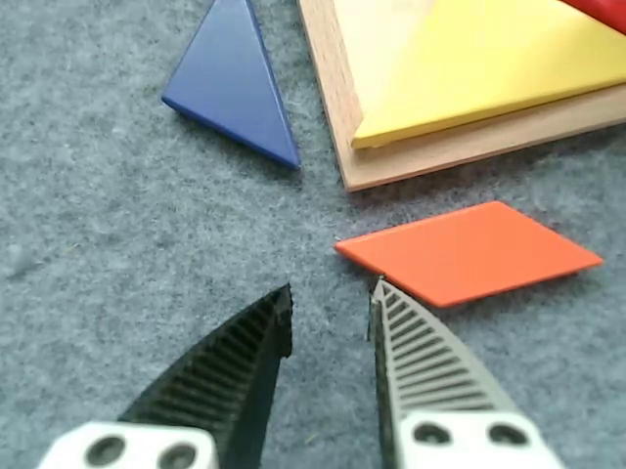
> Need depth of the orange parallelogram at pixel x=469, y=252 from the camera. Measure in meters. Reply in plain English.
From the lens, the orange parallelogram at pixel x=469, y=252 is about 0.123 m away.
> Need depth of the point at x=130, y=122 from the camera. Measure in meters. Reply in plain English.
From the lens, the point at x=130, y=122 is about 0.140 m away.
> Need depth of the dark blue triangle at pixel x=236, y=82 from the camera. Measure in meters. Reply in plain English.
From the lens, the dark blue triangle at pixel x=236, y=82 is about 0.130 m away.
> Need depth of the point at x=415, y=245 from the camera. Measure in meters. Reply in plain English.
From the lens, the point at x=415, y=245 is about 0.124 m away.
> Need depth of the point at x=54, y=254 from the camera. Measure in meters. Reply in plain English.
From the lens, the point at x=54, y=254 is about 0.138 m away.
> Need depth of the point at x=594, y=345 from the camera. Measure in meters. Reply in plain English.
From the lens, the point at x=594, y=345 is about 0.129 m away.
